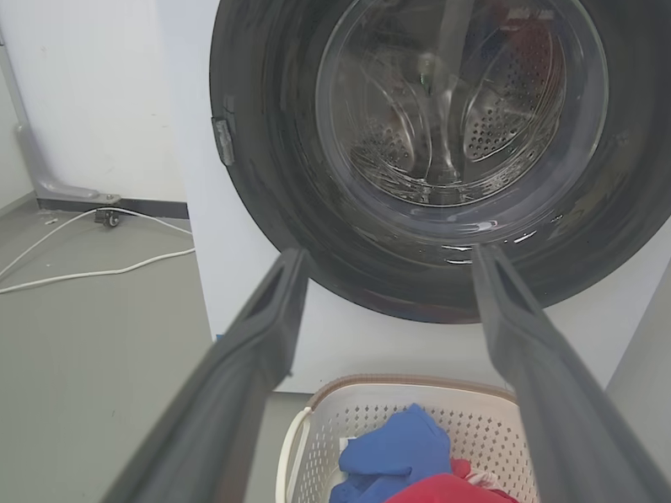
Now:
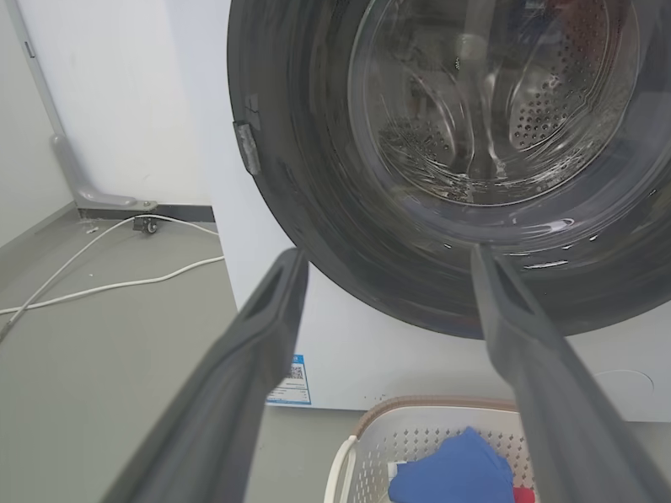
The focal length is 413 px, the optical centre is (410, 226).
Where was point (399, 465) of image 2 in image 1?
[349, 440]
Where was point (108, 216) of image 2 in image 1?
[68, 207]
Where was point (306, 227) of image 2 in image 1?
[274, 219]
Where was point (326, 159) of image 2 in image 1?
[295, 155]
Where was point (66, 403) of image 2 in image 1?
[22, 386]
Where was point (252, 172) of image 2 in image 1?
[226, 163]
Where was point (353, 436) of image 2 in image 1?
[308, 408]
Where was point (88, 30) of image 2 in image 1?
[62, 22]
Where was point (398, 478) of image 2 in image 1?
[347, 450]
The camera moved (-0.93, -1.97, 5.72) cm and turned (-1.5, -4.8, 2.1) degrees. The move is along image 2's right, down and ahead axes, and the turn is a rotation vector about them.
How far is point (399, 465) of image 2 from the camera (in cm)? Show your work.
In image 1: (349, 440)
Lens distortion: small
With the camera's turn undone = (349, 440) rotated by (1.5, 4.8, -2.1) degrees = (392, 426)
Parallax in y = 426 − 465 = -39 px
Pixels from centre = 426 − 226 = 200 px
Depth = (focal length × move down − pixels from centre × move ahead) / parallax = (413 × (-1.97) − 200 × 5.72) / (-39) = (-813.61 − 1144) / (-39) = -1957.61 / (-39) = 50.2 cm
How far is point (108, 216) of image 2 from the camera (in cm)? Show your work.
In image 1: (68, 207)
Lens distortion: too large to triangulate
Depth by eye ≈ 112.6 cm
